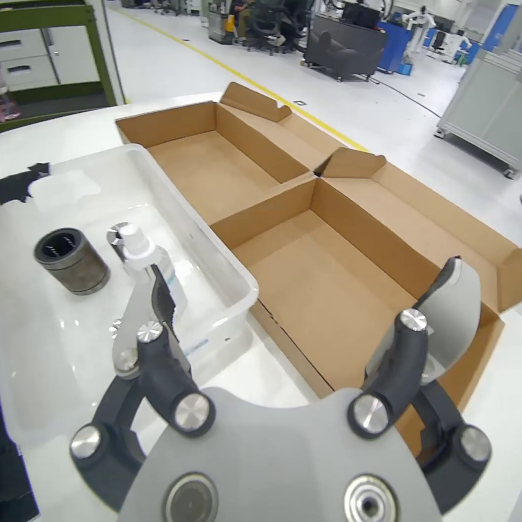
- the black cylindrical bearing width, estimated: 0.052m.
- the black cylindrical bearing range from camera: 0.246m.
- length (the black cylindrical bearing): 0.084m.
